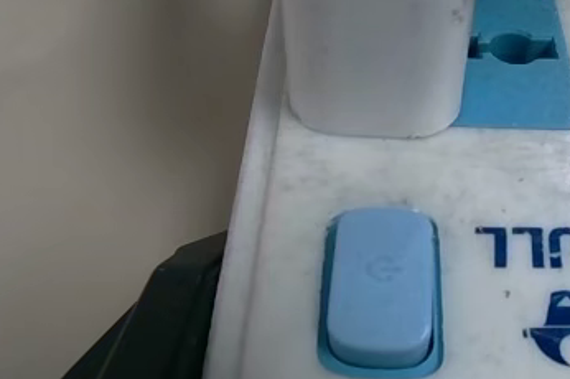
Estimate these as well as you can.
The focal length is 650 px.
<question>Can you estimate how wide the blue switch at (378, 327) actually is, in centimetres?</question>
<answer>I'd put it at 1.2 centimeters.</answer>
<question>how long the blue switch at (378, 327) in real life
Answer in centimetres.</question>
<answer>Roughly 1.9 centimeters.</answer>
<question>Say the depth of the blue switch at (378, 327). Answer in centimetres.</question>
<answer>Roughly 6.7 centimeters.</answer>
